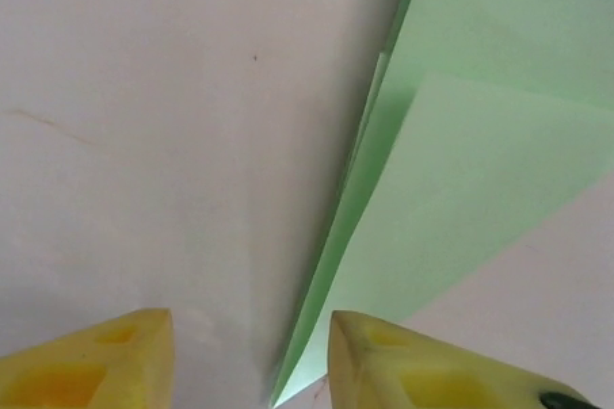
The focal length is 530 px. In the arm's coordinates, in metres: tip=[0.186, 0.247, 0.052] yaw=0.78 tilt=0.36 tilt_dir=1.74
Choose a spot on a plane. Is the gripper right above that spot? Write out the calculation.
Plane: pixel (521, 91)
Spot straight below the gripper: (219, 250)
Error right in the image ~ 0.080 m
Error up in the image ~ 0.039 m
Image right, in the arm's axes = (cos(yaw), sin(yaw)) = (cos(0.78), sin(0.78)) = (0.711, 0.703)
Image up, in the arm's axes = (-sin(yaw), cos(yaw)) = (-0.703, 0.711)
Move = error right * image right + error up * image up = 0.080 * (0.711, 0.703) + 0.039 * (-0.703, 0.711) = (0.029, 0.084) m
Target = tip + move = (0.186, 0.247) + (0.029, 0.084) = (0.215, 0.331) m
Distance to move = sqrt(0.029**2 + 0.084**2) = 0.089 m
Lined up (within 0.02 m)? 0.089 >= 0.02, so no
